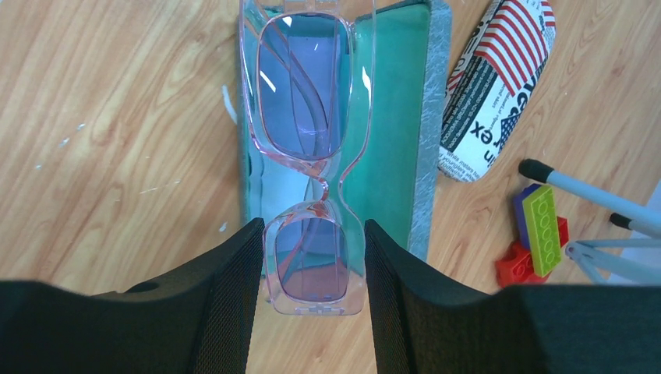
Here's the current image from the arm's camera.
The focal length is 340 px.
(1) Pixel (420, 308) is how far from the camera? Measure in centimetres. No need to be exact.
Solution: Close to 6 cm.
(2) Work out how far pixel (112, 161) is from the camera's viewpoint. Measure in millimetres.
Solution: Estimated at 178 mm.
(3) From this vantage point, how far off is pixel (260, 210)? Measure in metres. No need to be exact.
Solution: About 0.21 m from the camera.
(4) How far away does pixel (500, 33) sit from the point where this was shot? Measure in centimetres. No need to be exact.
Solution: Its depth is about 25 cm.
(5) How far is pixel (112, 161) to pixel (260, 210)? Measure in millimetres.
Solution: Estimated: 85 mm.
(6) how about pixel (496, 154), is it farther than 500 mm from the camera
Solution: No.
